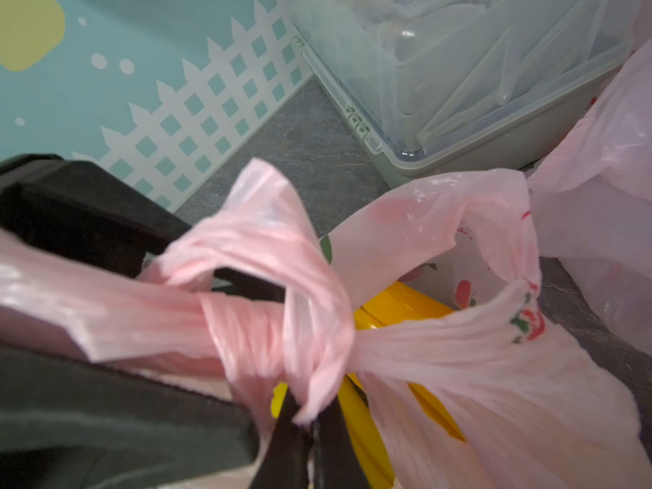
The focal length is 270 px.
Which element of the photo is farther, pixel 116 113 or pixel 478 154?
pixel 116 113

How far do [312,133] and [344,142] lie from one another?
0.280ft

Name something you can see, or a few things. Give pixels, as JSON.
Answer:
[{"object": "bag", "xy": [472, 360]}, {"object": "banana", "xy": [400, 305]}]

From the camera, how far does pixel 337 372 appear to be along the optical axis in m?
0.074

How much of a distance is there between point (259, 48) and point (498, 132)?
53.6cm

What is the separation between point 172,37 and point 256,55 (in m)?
0.176

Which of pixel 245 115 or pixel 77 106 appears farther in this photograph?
pixel 245 115

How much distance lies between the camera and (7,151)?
1.220 feet

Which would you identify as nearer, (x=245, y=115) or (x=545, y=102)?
(x=545, y=102)

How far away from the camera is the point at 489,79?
0.781ft

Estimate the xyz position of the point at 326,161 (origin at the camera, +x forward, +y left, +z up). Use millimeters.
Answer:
(489, 2, 140)

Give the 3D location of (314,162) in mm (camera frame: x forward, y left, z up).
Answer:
(498, 23, 141)

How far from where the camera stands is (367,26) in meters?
0.223

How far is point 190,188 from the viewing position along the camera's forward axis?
1.951 ft

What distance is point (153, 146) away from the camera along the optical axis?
509 millimetres

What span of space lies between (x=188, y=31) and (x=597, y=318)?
68.7 cm

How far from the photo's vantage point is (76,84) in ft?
1.303

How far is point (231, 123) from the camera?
1.983ft
